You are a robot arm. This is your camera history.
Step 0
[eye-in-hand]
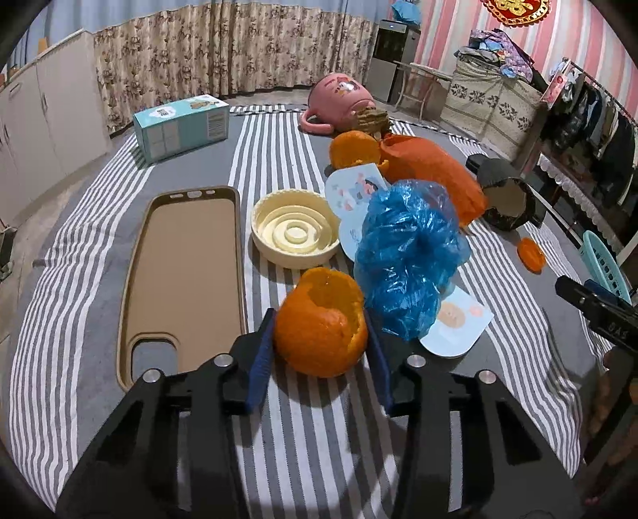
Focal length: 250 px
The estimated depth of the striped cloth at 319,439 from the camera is 9.0 cm.
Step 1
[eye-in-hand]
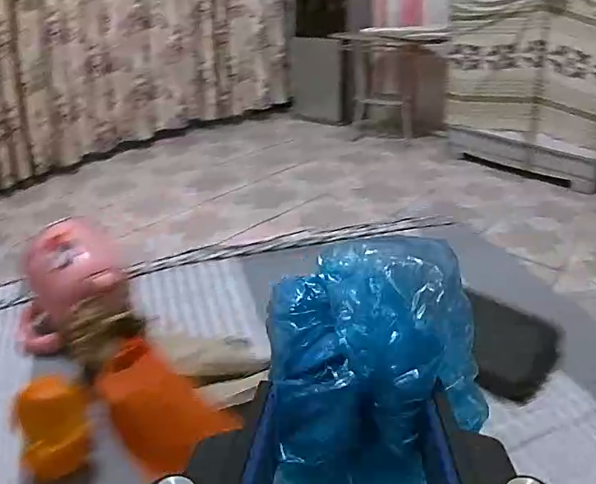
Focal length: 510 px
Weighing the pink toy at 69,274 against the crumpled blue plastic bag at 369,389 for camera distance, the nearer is the crumpled blue plastic bag.
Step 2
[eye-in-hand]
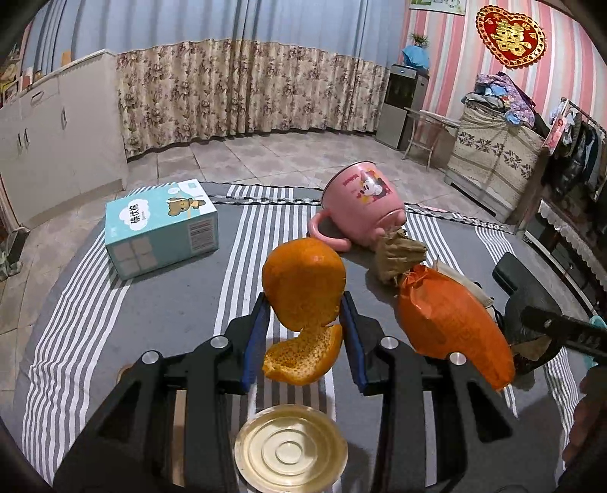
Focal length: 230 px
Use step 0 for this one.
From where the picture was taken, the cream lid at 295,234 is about 16.4 cm away.
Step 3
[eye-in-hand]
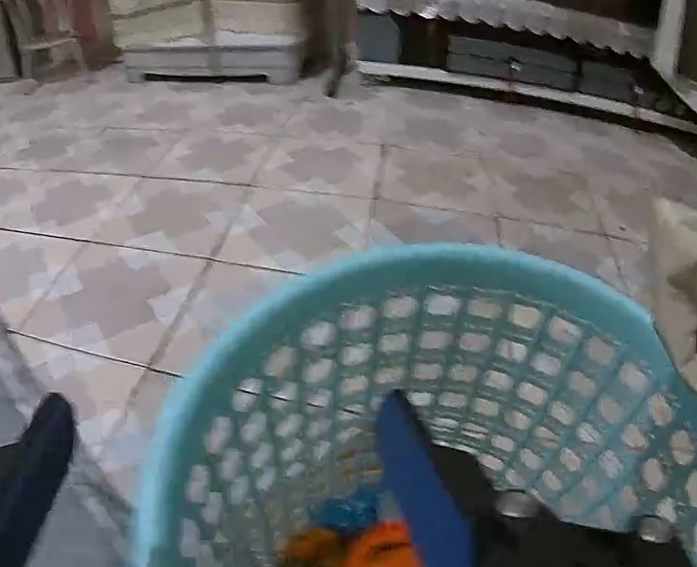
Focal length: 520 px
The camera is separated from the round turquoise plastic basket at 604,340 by 24.9 cm.
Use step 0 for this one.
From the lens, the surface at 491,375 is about 6.1 cm away.
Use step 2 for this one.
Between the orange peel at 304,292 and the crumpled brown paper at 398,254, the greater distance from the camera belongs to the crumpled brown paper.
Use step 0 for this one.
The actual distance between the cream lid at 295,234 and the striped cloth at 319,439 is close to 12.4 cm.
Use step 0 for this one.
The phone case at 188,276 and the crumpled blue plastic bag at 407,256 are 12.5 cm apart.
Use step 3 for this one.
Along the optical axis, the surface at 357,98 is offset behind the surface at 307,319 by 152.3 cm.
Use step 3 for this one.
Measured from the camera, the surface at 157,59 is 180.5 cm away.
